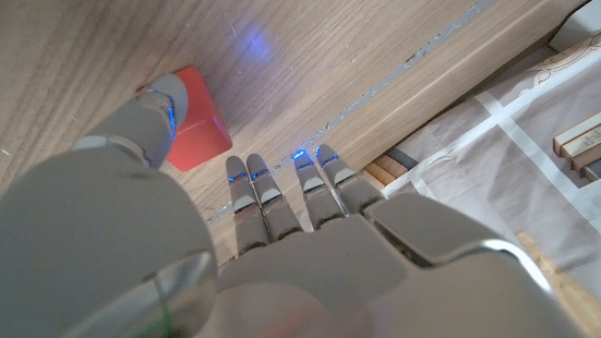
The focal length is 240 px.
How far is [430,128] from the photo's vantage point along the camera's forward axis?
1.552 ft

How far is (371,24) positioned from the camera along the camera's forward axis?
0.203 m

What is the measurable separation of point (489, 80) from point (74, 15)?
54.3 centimetres

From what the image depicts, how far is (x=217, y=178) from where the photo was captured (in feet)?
0.917

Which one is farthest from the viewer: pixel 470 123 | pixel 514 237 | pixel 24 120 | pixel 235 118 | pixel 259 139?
pixel 470 123

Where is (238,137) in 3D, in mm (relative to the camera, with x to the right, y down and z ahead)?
(-61, -28, 237)

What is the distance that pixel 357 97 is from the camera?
0.929 ft

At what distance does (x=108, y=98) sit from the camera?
0.142 m

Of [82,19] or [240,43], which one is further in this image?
[240,43]

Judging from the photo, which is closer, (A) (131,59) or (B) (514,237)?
(A) (131,59)

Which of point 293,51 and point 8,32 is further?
point 293,51

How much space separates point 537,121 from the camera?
402mm

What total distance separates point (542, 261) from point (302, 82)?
1.434 feet

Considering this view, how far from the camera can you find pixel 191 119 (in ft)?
0.431

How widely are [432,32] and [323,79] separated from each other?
12.2 cm

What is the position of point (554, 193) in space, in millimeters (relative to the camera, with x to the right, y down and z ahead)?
(374, 34, 385)

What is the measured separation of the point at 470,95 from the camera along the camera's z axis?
0.477 metres

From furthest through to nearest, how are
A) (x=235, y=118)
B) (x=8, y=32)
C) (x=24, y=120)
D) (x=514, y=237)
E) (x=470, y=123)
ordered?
1. (x=470, y=123)
2. (x=514, y=237)
3. (x=235, y=118)
4. (x=24, y=120)
5. (x=8, y=32)

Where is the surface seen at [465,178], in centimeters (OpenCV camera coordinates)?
(28.1, 1.5, 43.7)

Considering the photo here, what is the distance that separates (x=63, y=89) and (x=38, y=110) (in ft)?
0.063

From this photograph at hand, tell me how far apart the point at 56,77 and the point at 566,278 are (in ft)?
1.941

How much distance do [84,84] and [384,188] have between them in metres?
0.473

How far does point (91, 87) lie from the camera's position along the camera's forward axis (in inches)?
5.23
